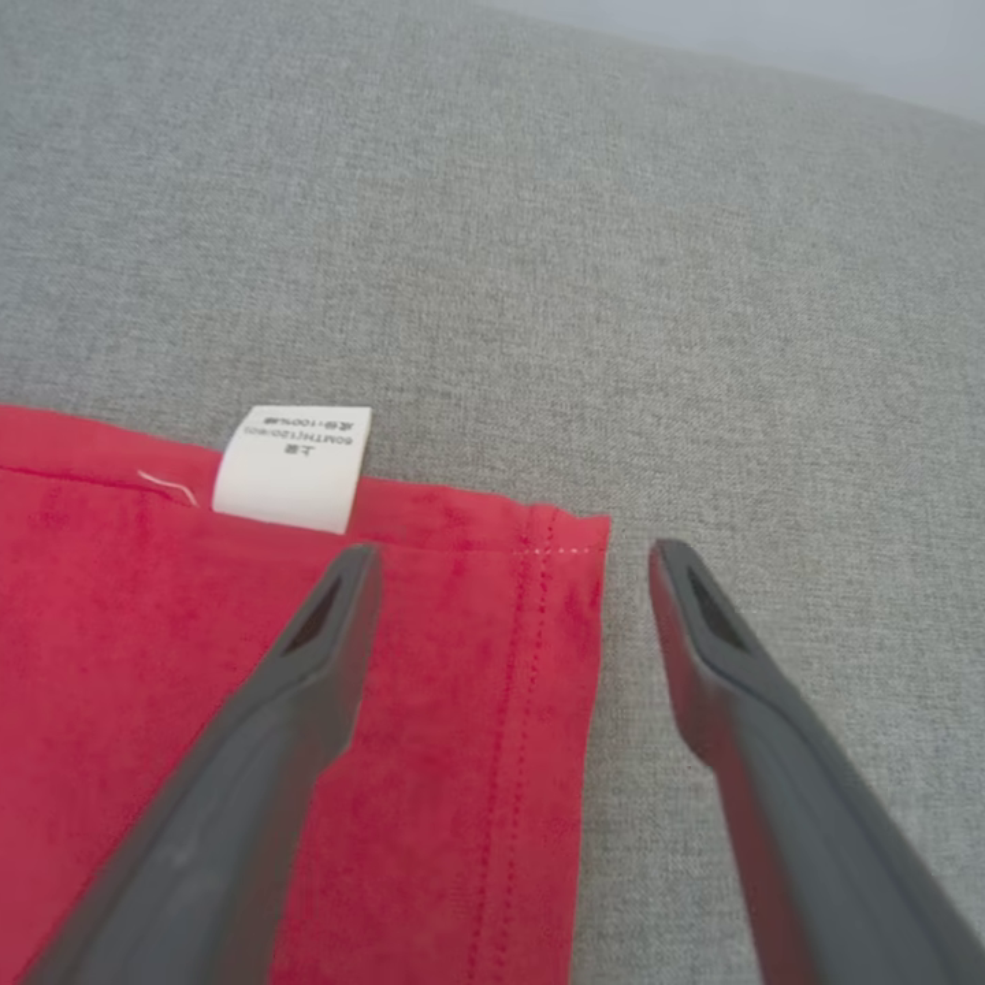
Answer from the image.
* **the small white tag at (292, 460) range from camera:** 14.0 centimetres
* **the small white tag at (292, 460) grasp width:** 2.9 centimetres
